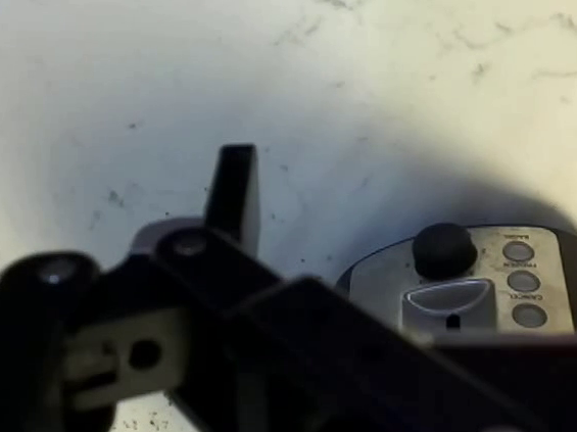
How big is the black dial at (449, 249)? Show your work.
True size ≈ 2.7 cm
Edge pixels: (412, 257), (473, 245)
Size in the image = √((473 - 412)² + (257 - 245)²) = 62 px
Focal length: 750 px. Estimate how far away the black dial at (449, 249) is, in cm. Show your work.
Distance = focal length × true size / size in the image = 750 × 2.7 / 62 = 32.7 cm
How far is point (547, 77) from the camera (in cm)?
34.0
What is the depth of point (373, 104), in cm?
35.8
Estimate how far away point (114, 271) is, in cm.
11.9
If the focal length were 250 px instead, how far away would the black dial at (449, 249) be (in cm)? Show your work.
Distance = focal length × true size / size in the image = 250 × 2.7 / 62 = 10.9 cm
